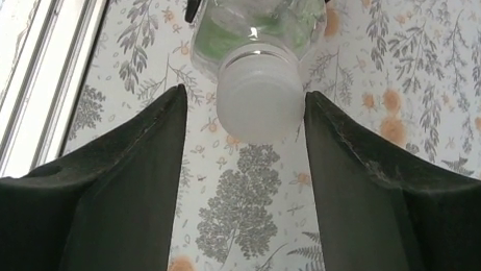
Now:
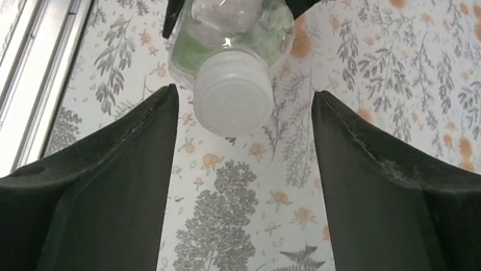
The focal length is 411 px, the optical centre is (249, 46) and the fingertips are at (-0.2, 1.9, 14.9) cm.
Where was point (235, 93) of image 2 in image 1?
[258, 92]
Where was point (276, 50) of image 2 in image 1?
[305, 38]
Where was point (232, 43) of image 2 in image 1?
[259, 33]
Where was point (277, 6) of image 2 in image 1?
out of view
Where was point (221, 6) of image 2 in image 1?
out of view
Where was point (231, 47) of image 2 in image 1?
[257, 39]
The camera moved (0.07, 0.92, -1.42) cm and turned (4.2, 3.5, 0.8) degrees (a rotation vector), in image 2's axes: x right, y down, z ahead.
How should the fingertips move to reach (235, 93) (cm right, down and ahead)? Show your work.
In image 1: (258, 92)
Lens distortion: small
Corrected for the turn = (258, 92) rotated by (-4.2, -3.5, -0.8) degrees = (234, 123)
Parallax in y = 123 - 93 = 30 px
Pixels from centre = 123 - 46 = 77 px
Depth = (focal length × move down - pixels from centre × move ahead) / parallax = (411 × 0.92 - 77 × (-1.42)) / 30 = (378.12 - (-109.34)) / 30 = 487.46 / 30 = 16.2 cm
Right of the camera = (x - centre x) × depth / focal length = (235 - 249) × 16.2 / 411 = -0.6 cm
Down from the camera = (y - centre y) × depth / focal length = (93 - 46) × 16.2 / 411 = 1.9 cm
From the fingertips = (right, down, depth) - fingertips = (-0.6, 1.9, 16.2) - (-0.2, 1.9, 14.9) = (-0.4, 0.0, 1.3) cm
Is that point where the fingertips would close? maybe
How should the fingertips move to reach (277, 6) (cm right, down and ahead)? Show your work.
In image 1: out of view, so can't triangulate
Depth by eye ≈ 20.8 cm
Right of the camera = (x - centre x) × depth / focal length = (277 - 249) × 20.8 / 411 = 1.4 cm
Down from the camera = (y - centre y) × depth / focal length = (6 - 46) × 20.8 / 411 = -2.0 cm
From the fingertips = (right, down, depth) - fingertips = (1.4, -2.0, 20.8) - (-0.2, 1.9, 14.9) = (1.6, -3.9, 5.9) cm
Is that point where the fingertips would close? no
